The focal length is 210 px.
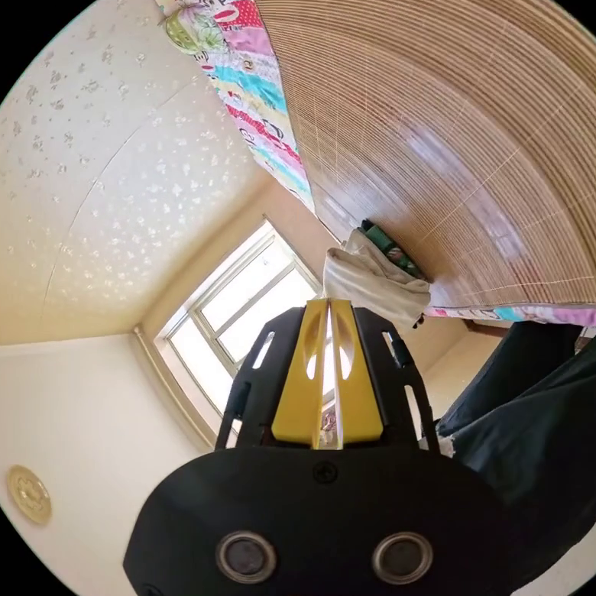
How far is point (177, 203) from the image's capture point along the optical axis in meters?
1.417

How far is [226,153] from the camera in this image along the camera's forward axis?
4.196 ft

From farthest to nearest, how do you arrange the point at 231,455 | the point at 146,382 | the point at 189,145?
1. the point at 146,382
2. the point at 189,145
3. the point at 231,455

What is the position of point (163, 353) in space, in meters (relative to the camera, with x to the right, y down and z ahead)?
(-1.680, 0.656, 2.349)

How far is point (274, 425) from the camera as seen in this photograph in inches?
2.40

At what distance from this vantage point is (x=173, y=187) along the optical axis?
1268 mm

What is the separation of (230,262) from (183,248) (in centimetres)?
47.4

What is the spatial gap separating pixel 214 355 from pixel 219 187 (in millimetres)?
1722

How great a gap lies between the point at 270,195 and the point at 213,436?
8.658ft

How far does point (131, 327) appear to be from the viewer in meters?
2.263

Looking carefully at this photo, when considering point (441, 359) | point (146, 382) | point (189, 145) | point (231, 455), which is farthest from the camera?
point (146, 382)

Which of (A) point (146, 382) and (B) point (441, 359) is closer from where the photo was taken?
(B) point (441, 359)

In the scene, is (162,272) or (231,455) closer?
(231,455)

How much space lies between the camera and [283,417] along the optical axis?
6.3 cm

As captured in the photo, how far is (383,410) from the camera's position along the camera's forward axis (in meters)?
0.060

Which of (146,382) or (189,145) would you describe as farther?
(146,382)

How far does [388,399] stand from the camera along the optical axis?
6.3 centimetres

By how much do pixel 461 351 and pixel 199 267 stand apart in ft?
8.221

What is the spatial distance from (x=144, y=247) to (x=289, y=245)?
4.088ft

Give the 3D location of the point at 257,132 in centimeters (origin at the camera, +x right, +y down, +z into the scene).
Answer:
(-22.6, -84.9, 92.0)

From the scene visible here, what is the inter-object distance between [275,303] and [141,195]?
1.433 metres

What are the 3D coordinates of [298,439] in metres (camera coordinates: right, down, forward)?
(-0.001, 0.043, 0.057)

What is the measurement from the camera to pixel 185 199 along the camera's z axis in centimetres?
142.6
